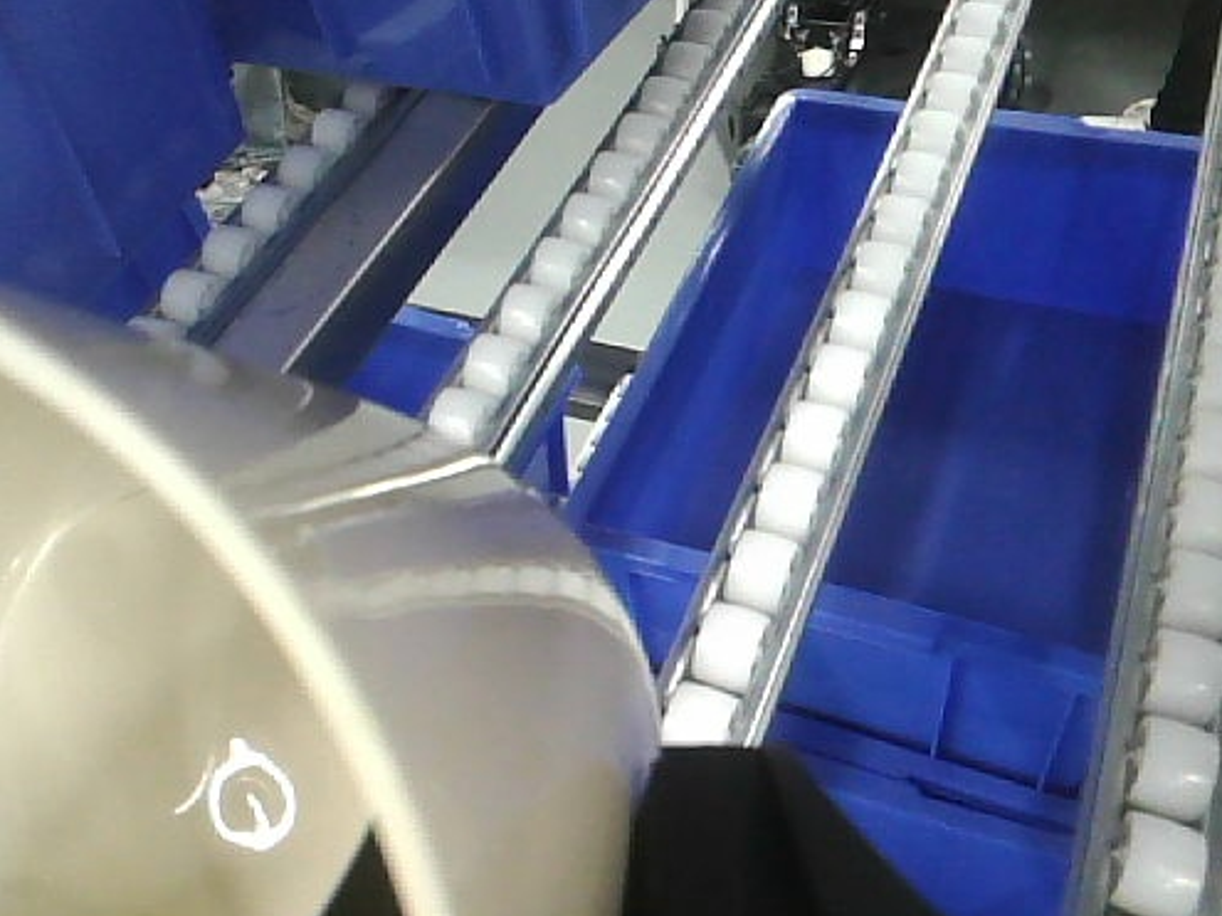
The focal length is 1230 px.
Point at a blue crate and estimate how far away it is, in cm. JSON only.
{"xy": [477, 23], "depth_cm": 58.7}
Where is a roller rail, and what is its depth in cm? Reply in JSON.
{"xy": [494, 406], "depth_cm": 53.0}
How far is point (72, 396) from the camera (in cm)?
7.4
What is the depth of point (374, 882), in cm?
8.4
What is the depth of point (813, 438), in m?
0.506
